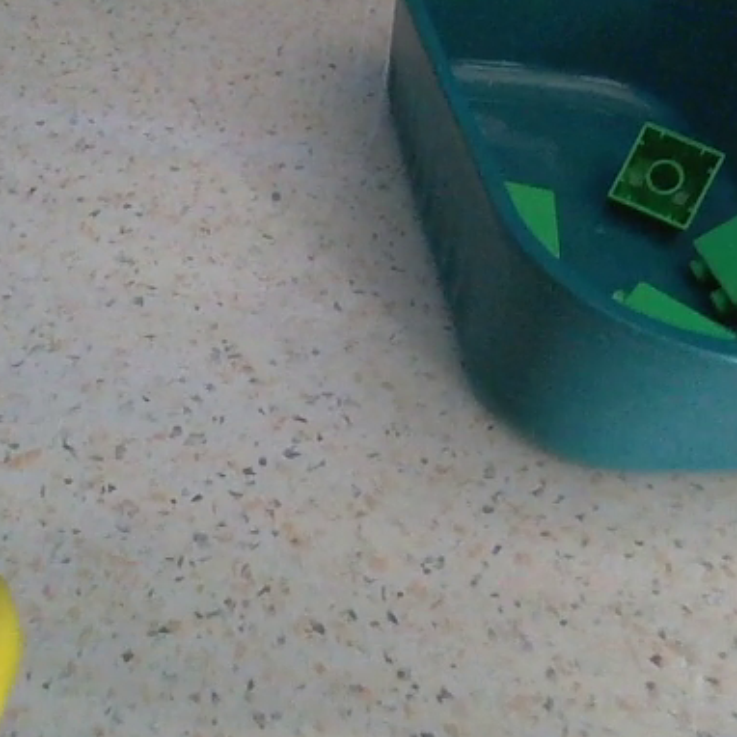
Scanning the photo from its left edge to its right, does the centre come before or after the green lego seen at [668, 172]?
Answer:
Before.
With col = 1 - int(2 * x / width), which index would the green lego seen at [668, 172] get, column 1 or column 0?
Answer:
Column 0.
